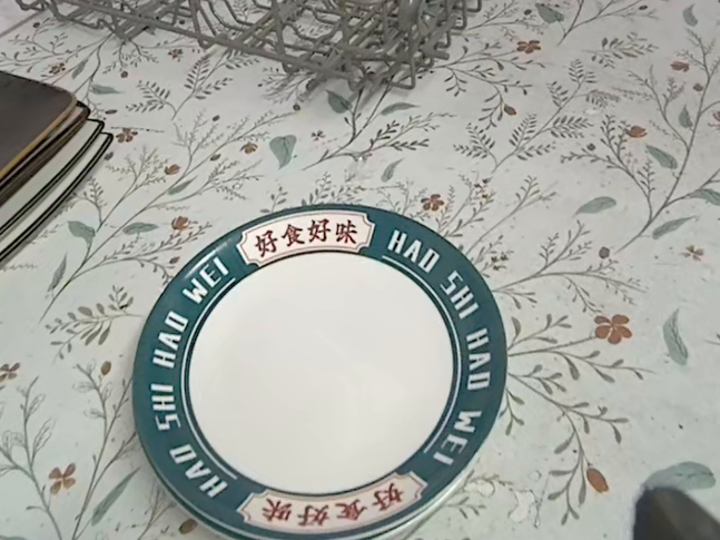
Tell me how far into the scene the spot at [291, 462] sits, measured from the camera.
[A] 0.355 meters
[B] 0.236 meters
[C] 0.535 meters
A
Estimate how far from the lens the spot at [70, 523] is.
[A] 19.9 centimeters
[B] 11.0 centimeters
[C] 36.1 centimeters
C
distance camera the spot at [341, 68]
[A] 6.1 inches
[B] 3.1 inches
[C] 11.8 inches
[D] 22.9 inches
D
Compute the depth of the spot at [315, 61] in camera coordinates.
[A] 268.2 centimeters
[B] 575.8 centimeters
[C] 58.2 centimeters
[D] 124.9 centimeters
C
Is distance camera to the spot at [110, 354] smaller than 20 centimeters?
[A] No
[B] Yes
A
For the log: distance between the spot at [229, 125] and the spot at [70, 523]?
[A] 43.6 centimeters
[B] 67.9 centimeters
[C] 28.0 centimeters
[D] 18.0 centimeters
C
